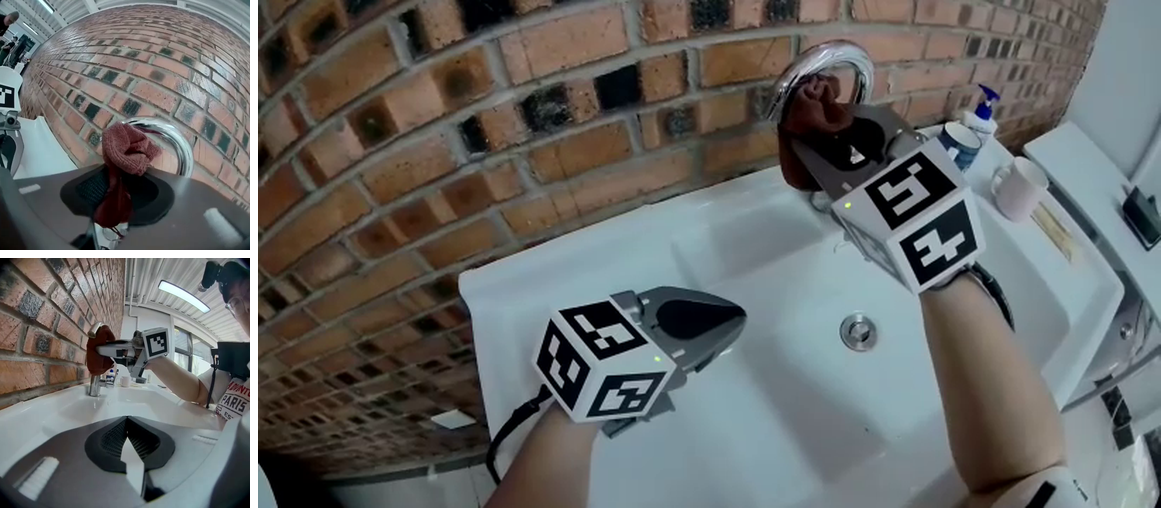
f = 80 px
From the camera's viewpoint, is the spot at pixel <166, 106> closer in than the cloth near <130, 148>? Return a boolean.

False

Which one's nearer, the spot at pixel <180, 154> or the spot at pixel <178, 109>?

The spot at pixel <180, 154>, by the look of it.

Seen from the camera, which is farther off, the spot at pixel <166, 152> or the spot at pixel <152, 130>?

Probably the spot at pixel <166, 152>.

